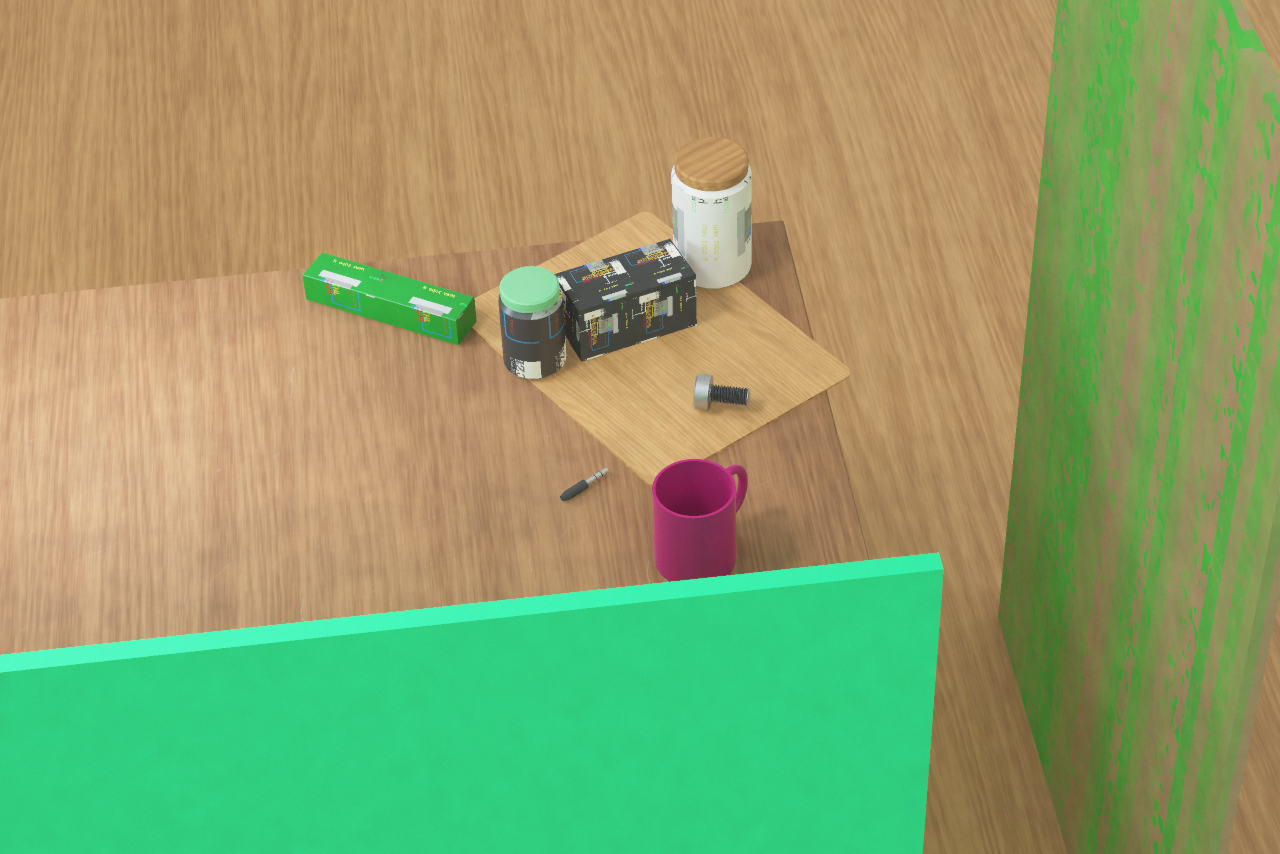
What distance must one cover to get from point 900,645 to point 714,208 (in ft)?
2.210

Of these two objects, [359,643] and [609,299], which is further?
[609,299]

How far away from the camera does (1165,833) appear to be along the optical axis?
110.01 inches

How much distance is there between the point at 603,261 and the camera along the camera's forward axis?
9.419 feet

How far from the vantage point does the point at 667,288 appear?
2848 mm

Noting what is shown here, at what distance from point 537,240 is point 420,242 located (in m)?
0.183

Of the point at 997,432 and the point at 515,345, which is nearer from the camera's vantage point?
the point at 515,345

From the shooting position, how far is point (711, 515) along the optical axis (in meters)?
2.561

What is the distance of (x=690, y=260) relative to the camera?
292.1 cm

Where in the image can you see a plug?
(582, 485)

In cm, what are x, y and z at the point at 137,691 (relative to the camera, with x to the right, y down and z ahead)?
(-43.0, 22.6, 228.2)

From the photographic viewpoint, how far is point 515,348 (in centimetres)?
281.7

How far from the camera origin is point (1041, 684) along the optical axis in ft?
10.945

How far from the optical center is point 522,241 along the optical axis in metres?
4.165

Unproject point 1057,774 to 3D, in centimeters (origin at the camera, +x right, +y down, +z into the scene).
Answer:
(51.6, 42.9, 329.7)

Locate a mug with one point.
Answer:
(696, 518)

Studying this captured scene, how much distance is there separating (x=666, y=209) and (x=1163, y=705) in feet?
5.481

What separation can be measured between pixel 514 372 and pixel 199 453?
342 millimetres
